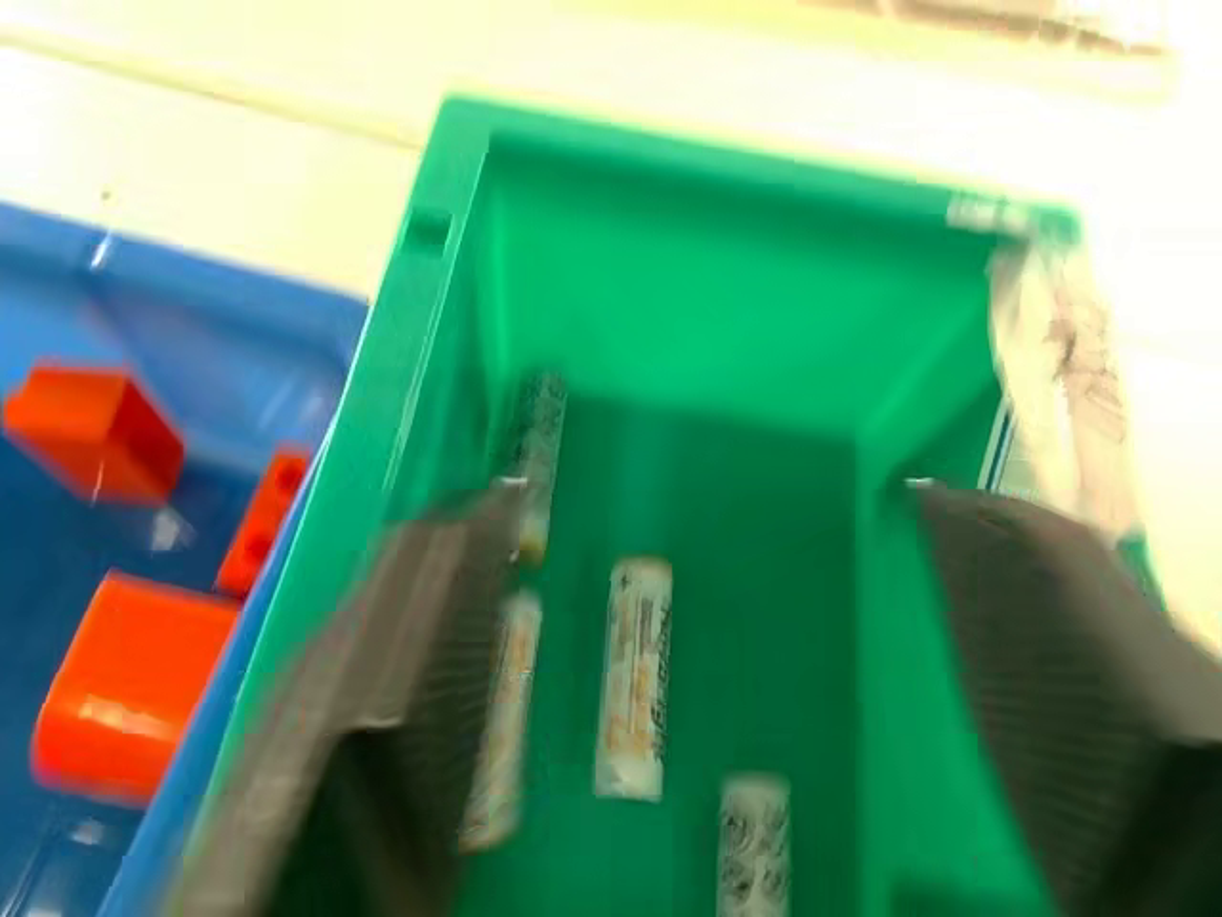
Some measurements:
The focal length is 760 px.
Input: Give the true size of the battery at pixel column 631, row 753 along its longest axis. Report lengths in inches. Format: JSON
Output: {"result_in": 2.3}
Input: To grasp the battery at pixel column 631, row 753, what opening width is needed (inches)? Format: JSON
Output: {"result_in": 0.6}
